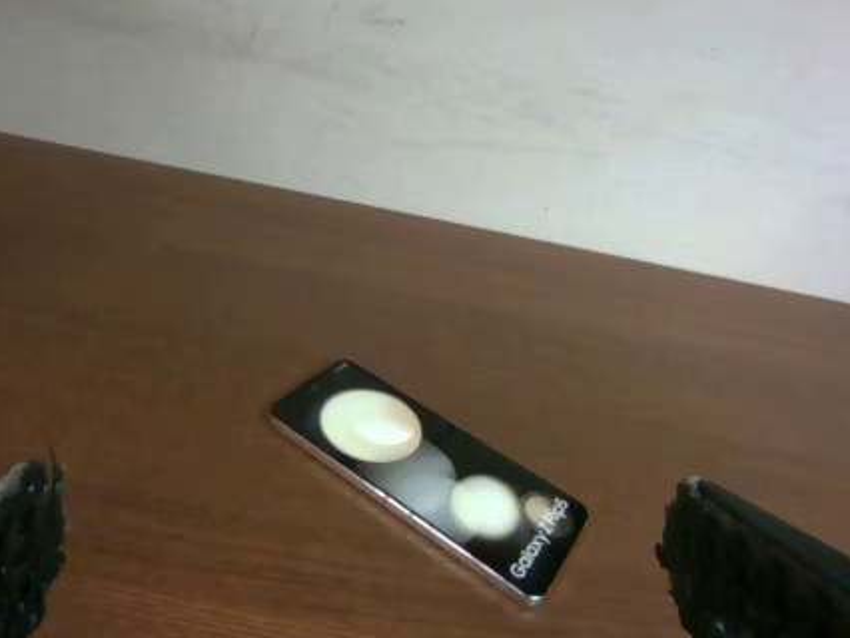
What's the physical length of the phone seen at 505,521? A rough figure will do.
~16 cm
